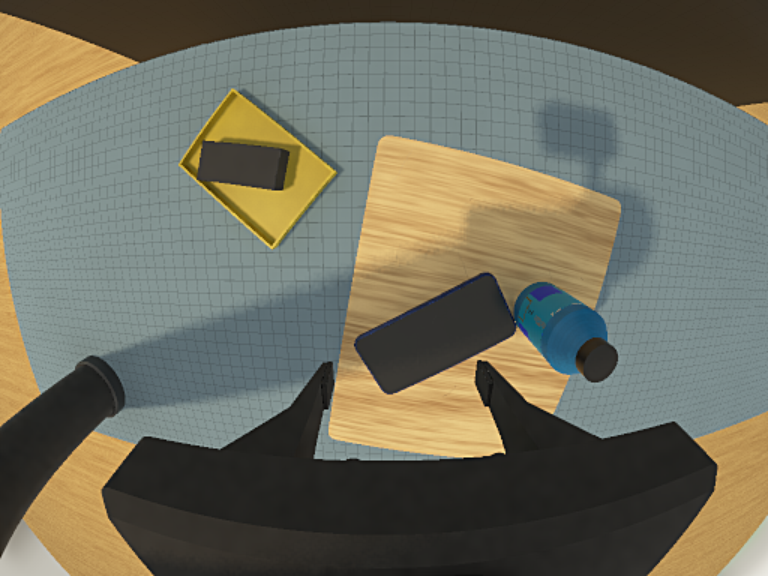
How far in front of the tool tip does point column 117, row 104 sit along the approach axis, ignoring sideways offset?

Still 18.6 centimetres.

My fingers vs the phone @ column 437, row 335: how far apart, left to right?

4.0 centimetres right to line up with the phone @ column 437, row 335.

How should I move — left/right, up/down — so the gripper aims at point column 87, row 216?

Approximately 36.5 centimetres left and 7.5 centimetres up.

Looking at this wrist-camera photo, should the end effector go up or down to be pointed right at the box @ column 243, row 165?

Up, as the camera sees it.

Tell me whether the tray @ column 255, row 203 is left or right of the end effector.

Left, judging by the image.

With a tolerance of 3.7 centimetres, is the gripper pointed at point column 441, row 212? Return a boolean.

False

